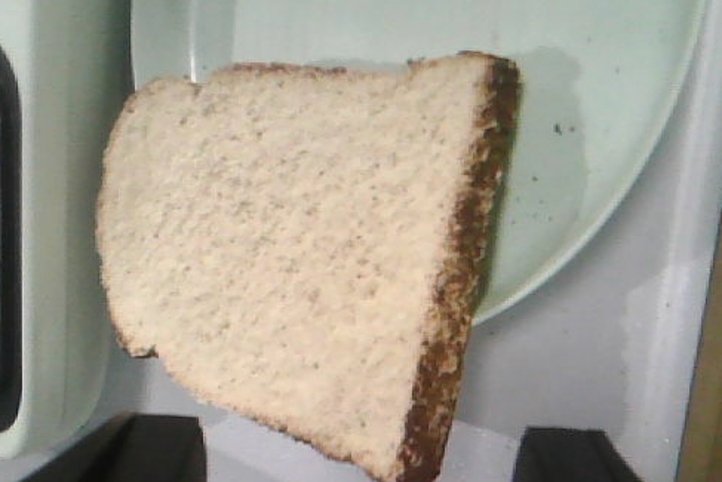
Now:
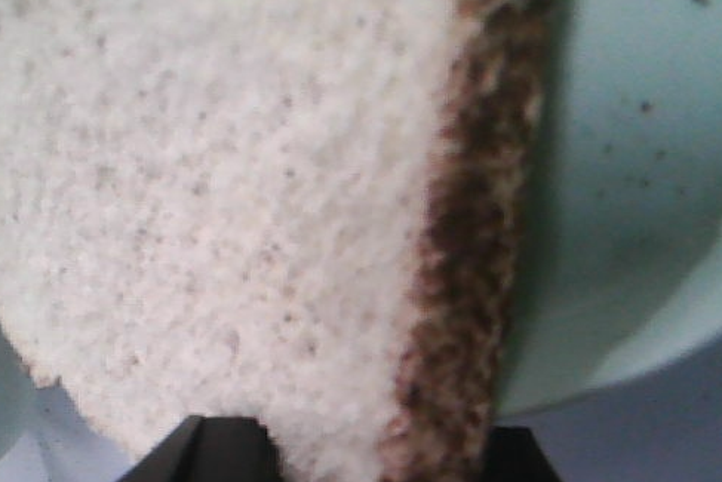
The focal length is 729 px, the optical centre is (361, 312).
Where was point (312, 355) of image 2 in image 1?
[372, 295]
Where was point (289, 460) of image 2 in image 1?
[345, 364]
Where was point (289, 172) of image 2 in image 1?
[373, 198]
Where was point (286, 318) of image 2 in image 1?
[358, 276]
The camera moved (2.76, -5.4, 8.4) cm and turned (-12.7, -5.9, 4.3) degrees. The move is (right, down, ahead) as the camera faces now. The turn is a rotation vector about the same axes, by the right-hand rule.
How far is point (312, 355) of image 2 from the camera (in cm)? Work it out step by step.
Match in image 1: (372, 295)
Lens distortion: small
Without the rotation = (372, 295) rotated by (12.7, 5.9, -4.3) degrees = (442, 125)
Parallax in y = 125 - 355 = -230 px
Pixels from centre = 125 - 312 = -187 px
Depth = (focal length * move down - pixels from centre * move ahead) / parallax = (729 * (-5.4) - (-187) * 8.4) / (-230) = (-3936.6 - (-1570.8)) / (-230) = -2365.8 / (-230) = 10.3 cm
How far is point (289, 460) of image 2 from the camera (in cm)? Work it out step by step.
Match in image 1: (345, 364)
Lens distortion: small
Without the rotation = (345, 364) rotated by (12.7, 5.9, -4.3) degrees = (418, 200)
Parallax in y = 200 - 460 = -260 px
Pixels from centre = 200 - 312 = -112 px
Depth = (focal length * move down - pixels from centre * move ahead) / parallax = (729 * (-5.4) - (-112) * 8.4) / (-260) = (-3936.6 - (-940.8)) / (-260) = -2995.8 / (-260) = 11.5 cm
